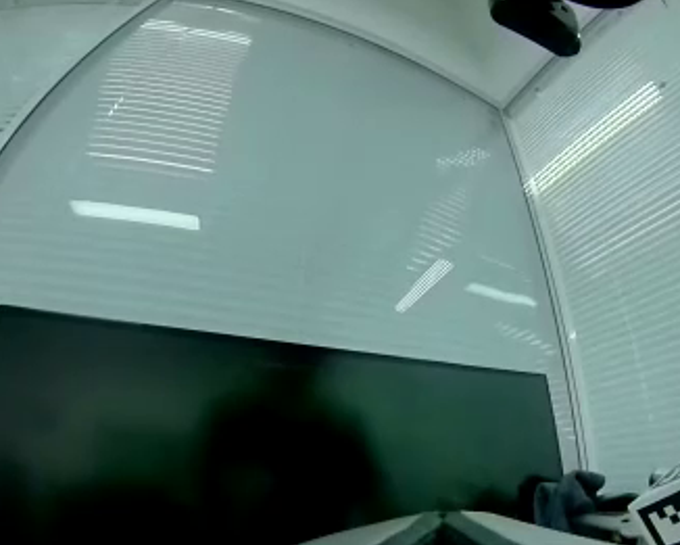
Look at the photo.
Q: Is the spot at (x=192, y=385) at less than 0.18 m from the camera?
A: no
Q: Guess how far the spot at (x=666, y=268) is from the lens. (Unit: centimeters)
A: 45.0 cm
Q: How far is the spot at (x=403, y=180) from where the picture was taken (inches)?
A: 29.5 in
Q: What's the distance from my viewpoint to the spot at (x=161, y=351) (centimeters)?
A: 24.8 cm
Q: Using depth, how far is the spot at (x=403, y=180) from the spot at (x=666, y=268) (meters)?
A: 0.628 m
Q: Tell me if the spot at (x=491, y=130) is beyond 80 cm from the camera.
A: yes
